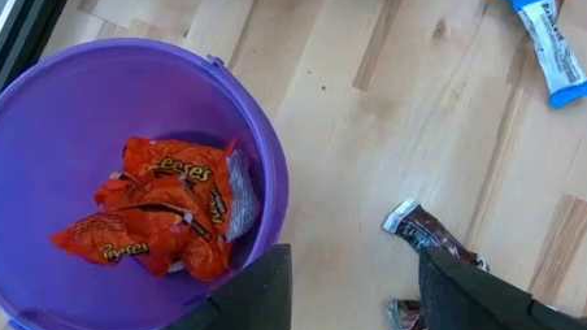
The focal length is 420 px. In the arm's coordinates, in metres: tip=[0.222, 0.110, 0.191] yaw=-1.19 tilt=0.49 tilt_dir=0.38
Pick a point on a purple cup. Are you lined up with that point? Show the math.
Purple cup: pixel (114, 90)
Where the gripper would land: (335, 253)
Gap right in the image ≈ -0.125 m
Gap up in the image ≈ 0.092 m
Image right, in the arm's axes = (cos(yaw), sin(yaw)) = (cos(-1.19), sin(-1.19)) = (0.372, -0.928)
Image up, in the arm's axes = (-sin(yaw), cos(yaw)) = (0.928, 0.372)
Move = gap right × image right + gap up × image up = -0.125 × (0.372, -0.928) + 0.092 × (0.928, 0.372) = (0.039, 0.150) m
Target = tip + move = (0.222, 0.110) + (0.039, 0.150) = (0.261, 0.260) m
Length of the move = √(0.039² + 0.150²) = 0.155 m
Lined up (within 0.02 m)? 0.155 ≥ 0.02, so no
